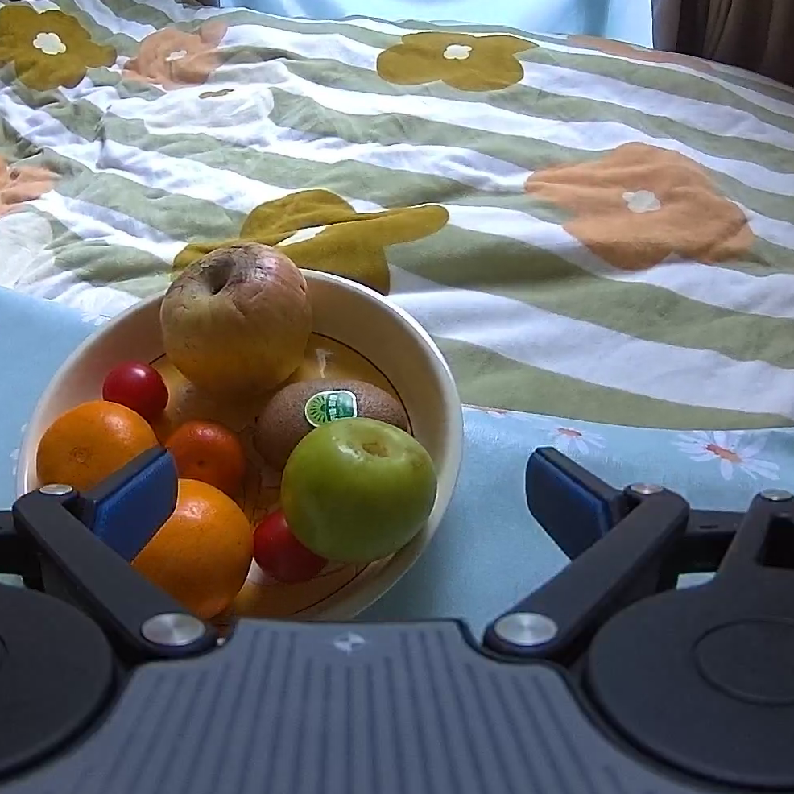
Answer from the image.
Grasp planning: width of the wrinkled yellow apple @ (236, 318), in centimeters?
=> About 6.9 cm
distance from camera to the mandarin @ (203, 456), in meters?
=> About 0.237 m
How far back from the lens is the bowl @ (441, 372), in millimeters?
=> About 253 mm
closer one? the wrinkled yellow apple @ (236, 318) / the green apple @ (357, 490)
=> The green apple
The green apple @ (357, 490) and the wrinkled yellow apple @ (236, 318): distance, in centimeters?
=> About 9.8 cm
